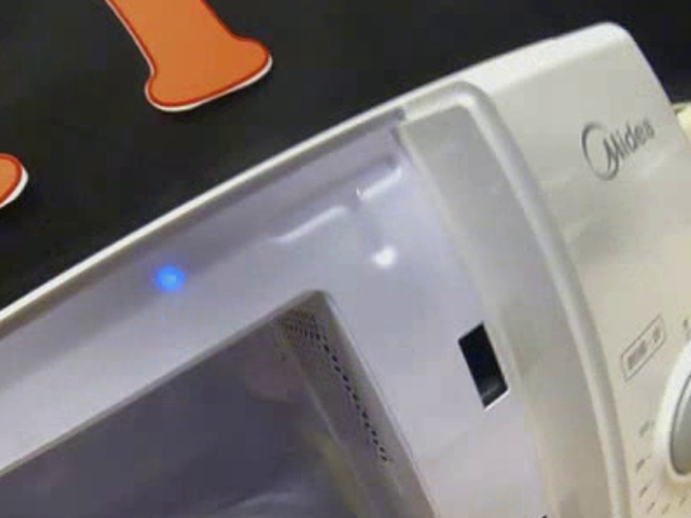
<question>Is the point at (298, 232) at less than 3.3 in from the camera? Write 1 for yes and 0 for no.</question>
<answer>0</answer>
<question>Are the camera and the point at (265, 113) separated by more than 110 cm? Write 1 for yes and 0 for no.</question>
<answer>0</answer>
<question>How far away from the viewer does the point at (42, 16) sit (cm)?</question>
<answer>about 52.7 cm</answer>
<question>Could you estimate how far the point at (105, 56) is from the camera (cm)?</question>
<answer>about 55.6 cm</answer>
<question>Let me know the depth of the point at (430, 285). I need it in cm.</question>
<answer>about 13.5 cm</answer>
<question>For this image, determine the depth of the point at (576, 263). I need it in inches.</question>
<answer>about 4.7 in</answer>
